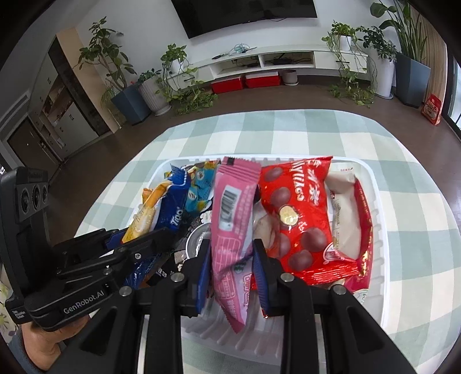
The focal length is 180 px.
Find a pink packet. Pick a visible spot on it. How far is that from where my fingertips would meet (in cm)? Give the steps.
Where the fingertips would meet: at (232, 247), depth ≈ 12.9 cm
Pink packet: at (233, 218), depth ≈ 9.8 cm
Forward = object depth − fingertip depth = 9.8 − 12.9 = -3.1 cm
Right of the fingertips ≈ 0.0 cm
Down from the fingertips ≈ -2.6 cm
Distance = √(forward² + right² + down²) = √((-3.1)² + 0.0² + (-2.6)²) = 4.0 cm
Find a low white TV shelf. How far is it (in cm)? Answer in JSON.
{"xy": [288, 60], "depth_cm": 129.6}
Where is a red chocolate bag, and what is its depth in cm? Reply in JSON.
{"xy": [296, 218], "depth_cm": 10.6}
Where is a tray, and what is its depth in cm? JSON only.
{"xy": [377, 230], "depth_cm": 11.3}
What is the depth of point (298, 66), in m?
1.227
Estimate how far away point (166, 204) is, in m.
0.140
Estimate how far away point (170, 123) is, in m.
1.661
